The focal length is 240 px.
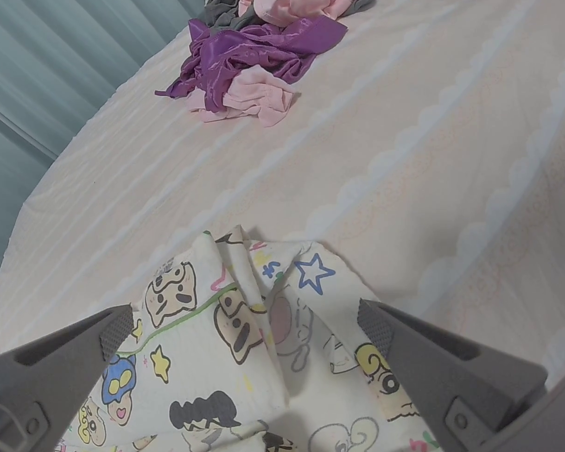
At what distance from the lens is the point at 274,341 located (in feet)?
0.468

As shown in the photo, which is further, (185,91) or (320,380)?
(185,91)

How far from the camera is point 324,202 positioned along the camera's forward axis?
169 millimetres

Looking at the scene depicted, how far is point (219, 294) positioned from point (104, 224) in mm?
270

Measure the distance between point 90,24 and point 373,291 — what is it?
1.570 m

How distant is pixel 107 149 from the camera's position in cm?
44.2

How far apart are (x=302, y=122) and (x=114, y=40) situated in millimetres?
1397

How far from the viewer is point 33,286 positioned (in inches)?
13.27

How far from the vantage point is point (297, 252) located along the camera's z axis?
159mm

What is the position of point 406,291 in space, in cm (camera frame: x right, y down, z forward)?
(6.7, 3.6, 12.6)

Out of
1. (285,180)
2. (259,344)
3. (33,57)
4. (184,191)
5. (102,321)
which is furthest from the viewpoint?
(33,57)

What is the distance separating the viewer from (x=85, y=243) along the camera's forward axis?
294 mm

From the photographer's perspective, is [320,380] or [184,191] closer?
[320,380]

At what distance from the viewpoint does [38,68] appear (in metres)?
0.682

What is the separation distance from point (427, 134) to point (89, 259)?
407 millimetres

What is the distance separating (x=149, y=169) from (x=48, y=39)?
1346 millimetres

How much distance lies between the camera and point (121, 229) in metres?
0.264

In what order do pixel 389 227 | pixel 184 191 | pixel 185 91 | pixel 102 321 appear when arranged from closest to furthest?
pixel 102 321, pixel 389 227, pixel 184 191, pixel 185 91

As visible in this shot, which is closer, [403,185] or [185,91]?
[403,185]

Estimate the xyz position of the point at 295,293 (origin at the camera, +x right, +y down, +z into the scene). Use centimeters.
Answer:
(0.9, 4.2, 15.0)

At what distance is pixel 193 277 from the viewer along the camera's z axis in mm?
144

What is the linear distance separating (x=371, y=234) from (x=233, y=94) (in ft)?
0.611

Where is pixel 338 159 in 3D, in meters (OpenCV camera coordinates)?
(0.044, -0.049, 0.179)
